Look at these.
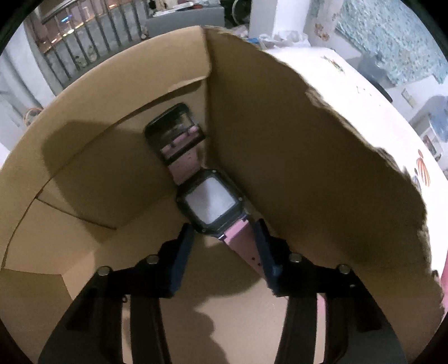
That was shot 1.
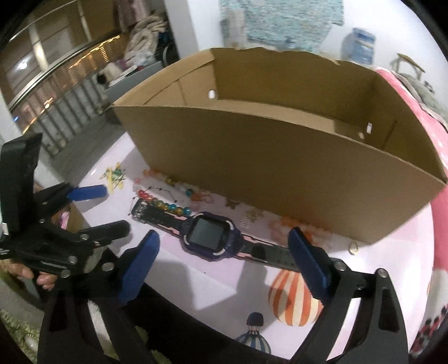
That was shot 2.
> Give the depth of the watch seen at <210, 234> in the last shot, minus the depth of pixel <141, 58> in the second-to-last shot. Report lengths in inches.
3.3 in
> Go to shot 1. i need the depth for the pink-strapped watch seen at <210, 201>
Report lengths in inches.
About 5.8 in
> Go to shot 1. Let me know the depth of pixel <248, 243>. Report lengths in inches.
About 5.5 in
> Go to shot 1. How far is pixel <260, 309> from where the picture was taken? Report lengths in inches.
About 4.7 in
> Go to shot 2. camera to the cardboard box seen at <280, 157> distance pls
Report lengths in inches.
About 4.3 in
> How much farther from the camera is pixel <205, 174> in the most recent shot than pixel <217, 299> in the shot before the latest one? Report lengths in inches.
1.9 in
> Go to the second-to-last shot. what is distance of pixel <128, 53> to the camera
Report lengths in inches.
About 2.6 in
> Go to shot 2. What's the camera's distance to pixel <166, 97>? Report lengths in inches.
About 8.4 in
